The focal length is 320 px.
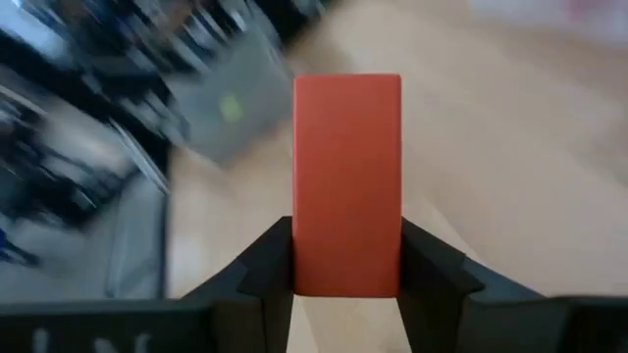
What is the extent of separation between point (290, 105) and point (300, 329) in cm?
30.1

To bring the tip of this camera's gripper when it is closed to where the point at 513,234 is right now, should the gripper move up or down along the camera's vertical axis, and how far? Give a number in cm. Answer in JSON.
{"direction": "down", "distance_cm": 2.3}

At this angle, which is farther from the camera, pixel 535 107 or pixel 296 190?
pixel 535 107

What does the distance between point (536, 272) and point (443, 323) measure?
170mm

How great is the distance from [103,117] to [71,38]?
133 mm

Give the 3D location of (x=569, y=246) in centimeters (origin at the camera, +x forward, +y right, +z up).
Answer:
(19.0, 15.5, -4.4)

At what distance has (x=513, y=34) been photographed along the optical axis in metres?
0.30

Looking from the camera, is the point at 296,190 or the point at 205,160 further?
the point at 205,160

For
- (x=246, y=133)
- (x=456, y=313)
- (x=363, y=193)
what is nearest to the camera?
(x=456, y=313)

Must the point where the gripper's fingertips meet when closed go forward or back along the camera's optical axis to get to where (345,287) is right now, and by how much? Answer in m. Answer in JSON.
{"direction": "back", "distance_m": 0.024}

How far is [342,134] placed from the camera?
3.38 inches

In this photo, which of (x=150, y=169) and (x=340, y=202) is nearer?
(x=340, y=202)

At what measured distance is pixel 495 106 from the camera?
0.27 meters

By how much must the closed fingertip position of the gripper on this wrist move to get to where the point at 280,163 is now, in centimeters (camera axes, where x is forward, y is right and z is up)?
(29.6, -5.2, 3.1)

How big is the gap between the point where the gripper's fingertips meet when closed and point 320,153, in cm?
3.4

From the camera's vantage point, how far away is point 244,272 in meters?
0.07

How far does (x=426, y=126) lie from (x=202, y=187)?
34.2cm

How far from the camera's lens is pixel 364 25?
0.46m

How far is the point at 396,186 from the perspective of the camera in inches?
3.36

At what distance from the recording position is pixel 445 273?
0.07 meters

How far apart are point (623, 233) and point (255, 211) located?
1.051 ft

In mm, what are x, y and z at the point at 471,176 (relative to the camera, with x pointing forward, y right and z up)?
(249, 125, -2)

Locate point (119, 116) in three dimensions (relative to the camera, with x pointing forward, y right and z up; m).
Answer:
(0.585, -0.359, 0.106)

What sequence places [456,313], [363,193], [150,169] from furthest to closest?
[150,169]
[363,193]
[456,313]

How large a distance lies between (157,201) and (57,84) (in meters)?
0.25

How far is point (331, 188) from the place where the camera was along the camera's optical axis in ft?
0.28

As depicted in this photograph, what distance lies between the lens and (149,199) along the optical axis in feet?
1.91
